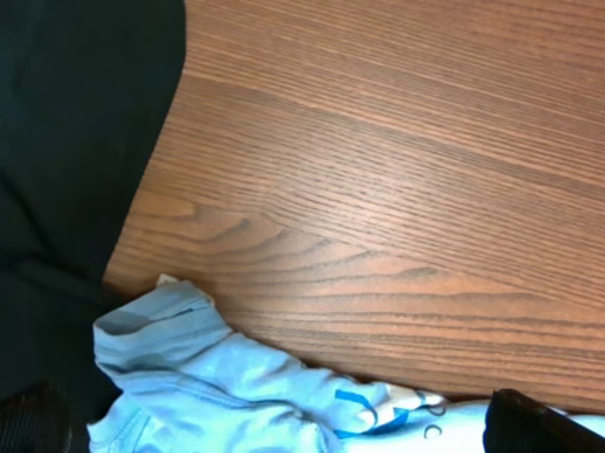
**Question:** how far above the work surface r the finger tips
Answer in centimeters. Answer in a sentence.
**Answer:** I'd estimate 23.4 centimetres.

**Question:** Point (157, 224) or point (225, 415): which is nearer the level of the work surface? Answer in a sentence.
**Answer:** Point (157, 224) is lower.

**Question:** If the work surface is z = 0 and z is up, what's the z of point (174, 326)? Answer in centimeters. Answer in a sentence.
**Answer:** It's 1.7 centimetres up.

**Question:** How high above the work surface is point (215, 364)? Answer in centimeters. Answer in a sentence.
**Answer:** Its height is 1.8 centimetres.

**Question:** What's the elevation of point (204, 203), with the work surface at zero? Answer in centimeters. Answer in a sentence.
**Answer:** It's 0.0 centimetres up.

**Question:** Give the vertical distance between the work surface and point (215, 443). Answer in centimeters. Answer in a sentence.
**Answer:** It's 2.2 centimetres up.

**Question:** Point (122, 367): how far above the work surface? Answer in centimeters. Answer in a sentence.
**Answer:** It's 1.8 centimetres up.

